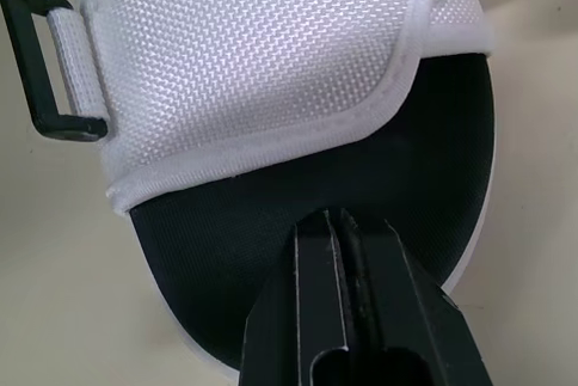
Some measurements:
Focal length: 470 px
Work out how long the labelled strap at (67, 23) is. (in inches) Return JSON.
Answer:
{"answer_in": 1.0}
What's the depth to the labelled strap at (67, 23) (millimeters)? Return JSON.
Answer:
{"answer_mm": 100}
